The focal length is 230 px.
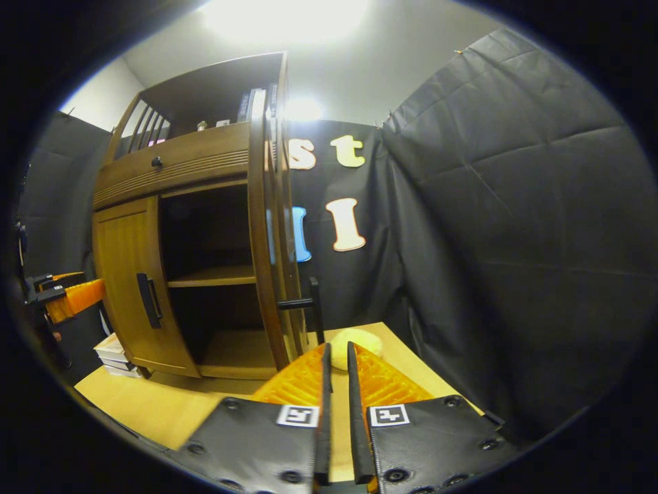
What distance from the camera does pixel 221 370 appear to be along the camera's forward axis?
447mm

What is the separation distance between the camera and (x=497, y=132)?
0.45m

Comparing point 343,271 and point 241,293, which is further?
point 343,271

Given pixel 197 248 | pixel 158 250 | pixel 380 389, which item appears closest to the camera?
pixel 380 389

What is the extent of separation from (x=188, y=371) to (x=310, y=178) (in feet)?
3.98

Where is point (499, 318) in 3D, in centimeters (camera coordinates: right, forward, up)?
(56.2, 53.2, -26.6)

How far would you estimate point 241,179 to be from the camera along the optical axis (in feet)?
1.32

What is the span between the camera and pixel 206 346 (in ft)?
1.89

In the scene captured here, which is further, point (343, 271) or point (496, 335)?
point (343, 271)

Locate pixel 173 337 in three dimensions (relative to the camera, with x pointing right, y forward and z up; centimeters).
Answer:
(-38.5, 39.6, -24.5)

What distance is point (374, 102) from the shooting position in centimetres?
138.1

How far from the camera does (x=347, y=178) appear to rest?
51.55 inches

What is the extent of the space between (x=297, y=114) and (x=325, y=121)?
0.687ft

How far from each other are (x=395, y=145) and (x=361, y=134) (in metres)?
0.34

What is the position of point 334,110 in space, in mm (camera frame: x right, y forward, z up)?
(32, 1354, 1154)

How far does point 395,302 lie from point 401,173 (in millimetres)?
862

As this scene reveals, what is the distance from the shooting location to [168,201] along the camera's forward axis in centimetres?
41.9

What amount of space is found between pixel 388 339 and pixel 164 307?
0.76m

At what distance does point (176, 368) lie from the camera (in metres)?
0.40

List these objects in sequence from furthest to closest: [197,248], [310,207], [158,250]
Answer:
[310,207] > [197,248] > [158,250]

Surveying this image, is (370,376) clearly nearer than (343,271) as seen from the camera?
Yes

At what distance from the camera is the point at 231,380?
0.51 meters

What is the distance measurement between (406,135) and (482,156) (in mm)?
622
